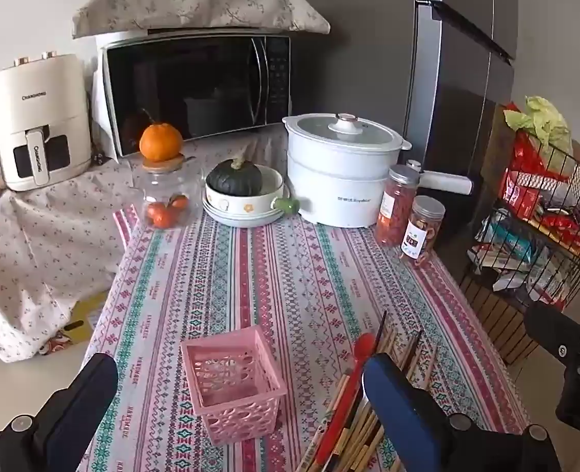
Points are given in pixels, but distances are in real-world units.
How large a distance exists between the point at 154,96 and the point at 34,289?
536 mm

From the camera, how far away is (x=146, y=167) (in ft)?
1.787

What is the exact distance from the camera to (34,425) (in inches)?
1.99

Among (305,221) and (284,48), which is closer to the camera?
(305,221)

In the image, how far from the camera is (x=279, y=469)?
0.256m

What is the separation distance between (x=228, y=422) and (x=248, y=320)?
19.3 centimetres

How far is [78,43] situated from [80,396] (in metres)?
0.996

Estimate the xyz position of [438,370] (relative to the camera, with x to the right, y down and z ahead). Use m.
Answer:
(0.211, 0.175, 0.371)

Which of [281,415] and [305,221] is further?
[305,221]

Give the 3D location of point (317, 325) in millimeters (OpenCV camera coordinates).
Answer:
(41, 125, 432)

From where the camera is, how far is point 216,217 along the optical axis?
1.955ft

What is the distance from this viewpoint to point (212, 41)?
1.982 feet

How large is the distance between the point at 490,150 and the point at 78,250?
146.5 cm

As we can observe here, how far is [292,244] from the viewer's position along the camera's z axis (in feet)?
1.924

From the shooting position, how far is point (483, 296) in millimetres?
719

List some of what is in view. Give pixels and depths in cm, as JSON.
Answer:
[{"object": "cream air fryer", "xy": [39, 122], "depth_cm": 47.6}, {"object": "striped tablecloth", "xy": [170, 312], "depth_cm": 42.1}]

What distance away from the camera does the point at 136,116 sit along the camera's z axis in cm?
58.3

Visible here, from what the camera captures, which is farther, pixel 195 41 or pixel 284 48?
pixel 284 48
